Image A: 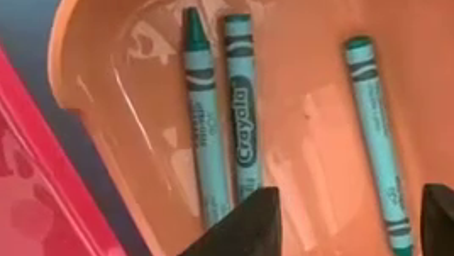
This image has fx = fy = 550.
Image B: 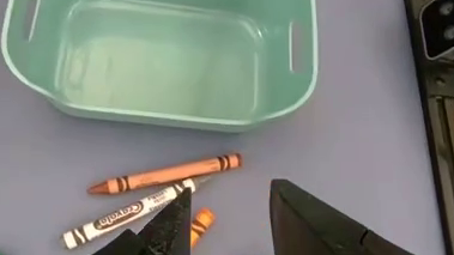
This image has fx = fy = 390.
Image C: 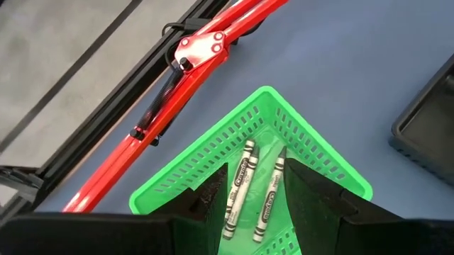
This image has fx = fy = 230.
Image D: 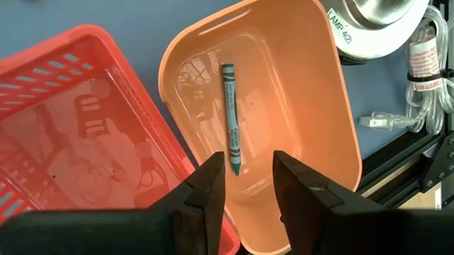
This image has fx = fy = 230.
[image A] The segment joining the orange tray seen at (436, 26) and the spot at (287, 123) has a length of 2.3 inches.
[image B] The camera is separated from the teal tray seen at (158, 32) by 10.0 inches.
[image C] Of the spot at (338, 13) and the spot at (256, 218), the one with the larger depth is the spot at (338, 13).
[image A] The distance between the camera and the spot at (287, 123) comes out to 7.2 inches.
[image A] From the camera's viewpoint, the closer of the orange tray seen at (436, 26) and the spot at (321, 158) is the orange tray seen at (436, 26).
